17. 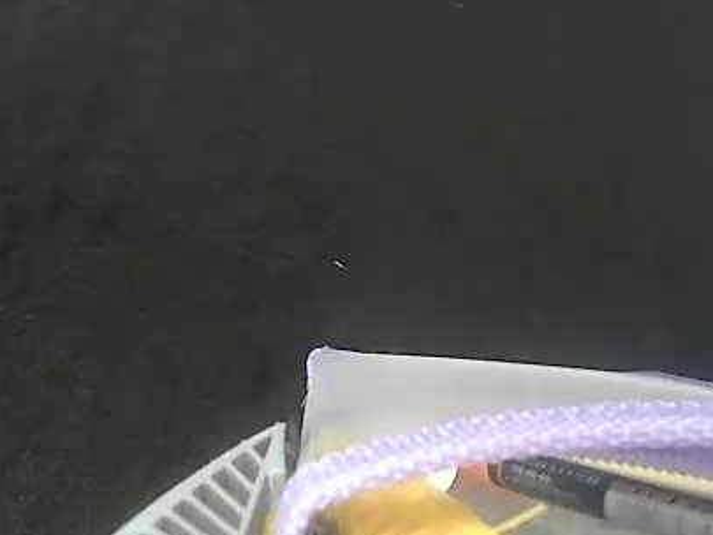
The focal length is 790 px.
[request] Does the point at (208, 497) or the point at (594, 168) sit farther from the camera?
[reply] the point at (594, 168)
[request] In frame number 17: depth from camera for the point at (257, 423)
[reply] 29.8 centimetres
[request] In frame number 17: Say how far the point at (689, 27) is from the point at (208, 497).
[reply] 33.9 centimetres
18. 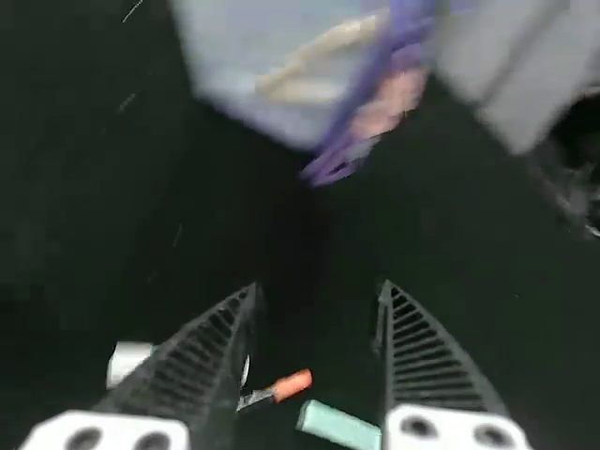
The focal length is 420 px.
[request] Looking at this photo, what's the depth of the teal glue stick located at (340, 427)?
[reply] 28.7 centimetres
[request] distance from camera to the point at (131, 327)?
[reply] 26.8 centimetres
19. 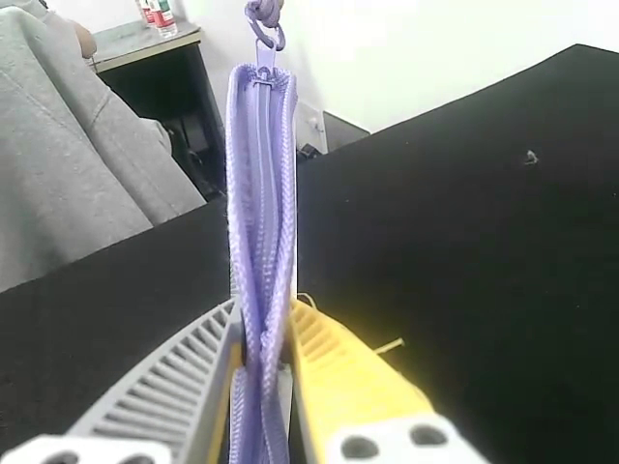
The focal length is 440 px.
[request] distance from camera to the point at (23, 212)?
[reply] 51.3 centimetres
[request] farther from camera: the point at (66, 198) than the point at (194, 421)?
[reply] yes
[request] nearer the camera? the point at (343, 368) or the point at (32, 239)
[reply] the point at (343, 368)
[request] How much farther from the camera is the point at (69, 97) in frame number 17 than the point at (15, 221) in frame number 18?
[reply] 5.3 centimetres
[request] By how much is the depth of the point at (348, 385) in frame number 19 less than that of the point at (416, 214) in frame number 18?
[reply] 26.3 centimetres
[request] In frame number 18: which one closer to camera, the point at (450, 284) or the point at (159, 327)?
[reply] the point at (159, 327)
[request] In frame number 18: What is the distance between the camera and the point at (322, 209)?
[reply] 33.6 centimetres
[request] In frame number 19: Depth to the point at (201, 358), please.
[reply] 10.2 centimetres
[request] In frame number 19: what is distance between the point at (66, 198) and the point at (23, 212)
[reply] 4.9 centimetres
